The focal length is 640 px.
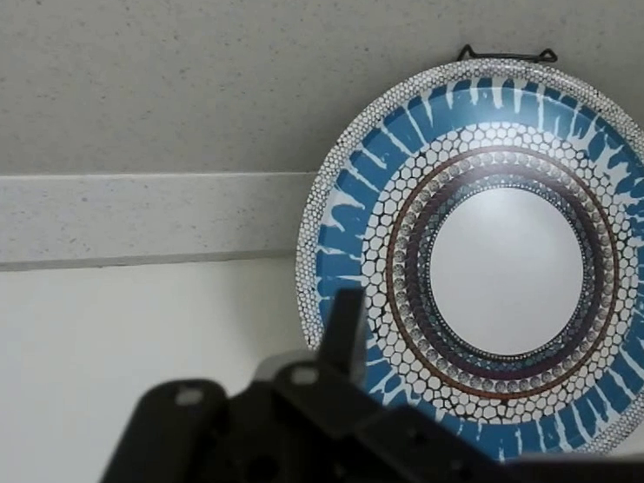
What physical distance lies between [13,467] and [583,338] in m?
0.527

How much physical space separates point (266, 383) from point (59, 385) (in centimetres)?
55.2

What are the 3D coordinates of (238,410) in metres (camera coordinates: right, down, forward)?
(-0.014, 0.030, 0.115)

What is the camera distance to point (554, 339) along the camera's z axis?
62.3 cm

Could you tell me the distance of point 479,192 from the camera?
64.1cm

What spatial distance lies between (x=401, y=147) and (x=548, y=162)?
16.5cm

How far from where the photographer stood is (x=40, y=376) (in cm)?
61.3

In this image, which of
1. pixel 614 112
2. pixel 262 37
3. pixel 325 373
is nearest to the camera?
pixel 325 373

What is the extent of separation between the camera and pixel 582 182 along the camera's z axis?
2.146 ft

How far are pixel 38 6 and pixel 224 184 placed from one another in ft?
0.842

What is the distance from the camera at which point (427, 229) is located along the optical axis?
0.628 metres

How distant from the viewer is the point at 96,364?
626 millimetres

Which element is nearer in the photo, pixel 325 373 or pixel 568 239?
pixel 325 373

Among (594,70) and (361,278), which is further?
(594,70)

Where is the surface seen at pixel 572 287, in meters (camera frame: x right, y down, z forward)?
(0.260, 0.049, 0.635)

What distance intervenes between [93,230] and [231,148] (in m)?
0.162

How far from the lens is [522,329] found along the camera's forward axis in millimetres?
625

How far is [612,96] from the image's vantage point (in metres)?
0.711

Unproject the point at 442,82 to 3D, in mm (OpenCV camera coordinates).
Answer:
(121, -160, 630)

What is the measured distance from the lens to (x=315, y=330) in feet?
1.914

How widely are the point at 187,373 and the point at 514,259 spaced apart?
34.2cm

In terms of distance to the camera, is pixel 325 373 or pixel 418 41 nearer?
pixel 325 373

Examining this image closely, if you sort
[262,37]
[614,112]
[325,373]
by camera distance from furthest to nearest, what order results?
[614,112]
[262,37]
[325,373]
